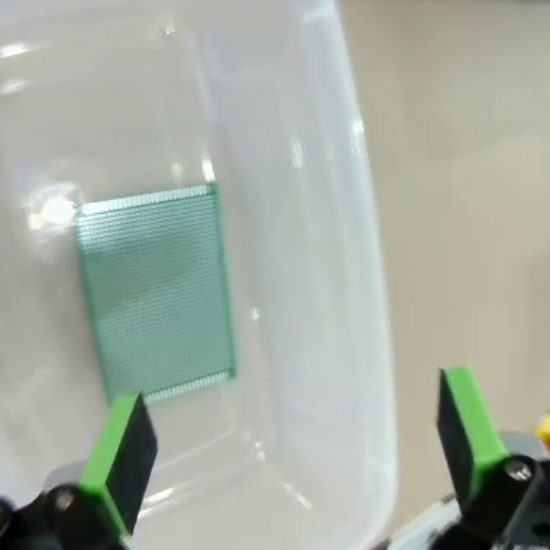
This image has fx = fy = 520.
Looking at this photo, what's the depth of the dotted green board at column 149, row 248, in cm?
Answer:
28.6 centimetres.
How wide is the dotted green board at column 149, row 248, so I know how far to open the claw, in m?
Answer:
0.081 metres.
